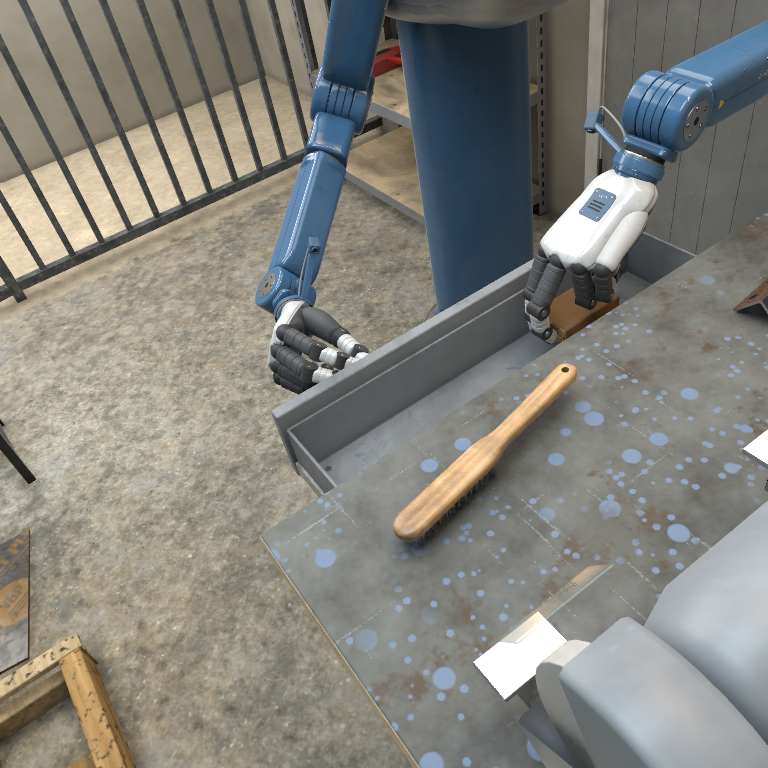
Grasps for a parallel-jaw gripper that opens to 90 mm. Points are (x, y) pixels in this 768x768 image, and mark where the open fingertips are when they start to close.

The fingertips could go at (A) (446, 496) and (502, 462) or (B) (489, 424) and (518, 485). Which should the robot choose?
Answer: B

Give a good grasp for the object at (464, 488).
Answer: [[469, 441], [523, 479]]

